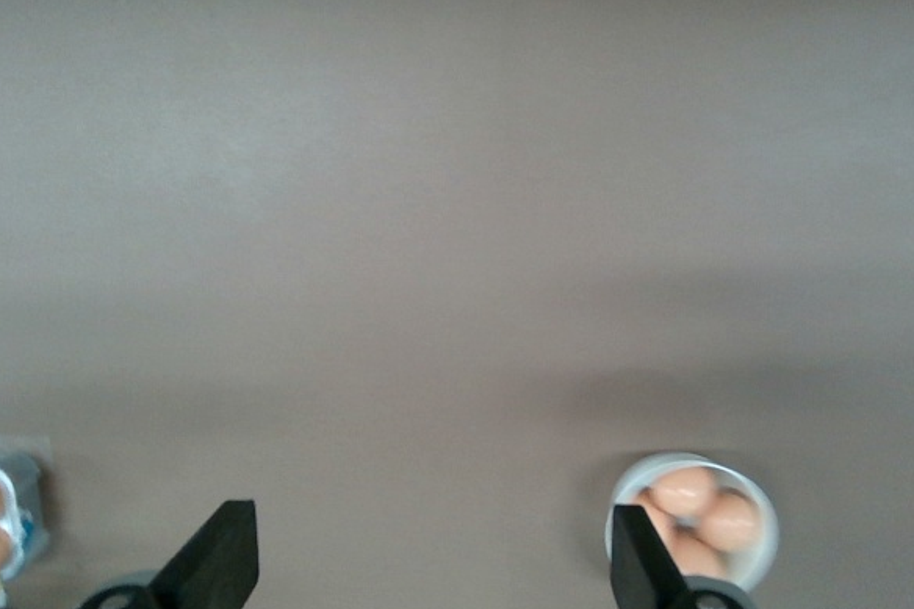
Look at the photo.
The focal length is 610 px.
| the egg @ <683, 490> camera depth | 43.5 cm |
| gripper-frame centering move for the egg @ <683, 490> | right 16.0 cm; down 11.1 cm |
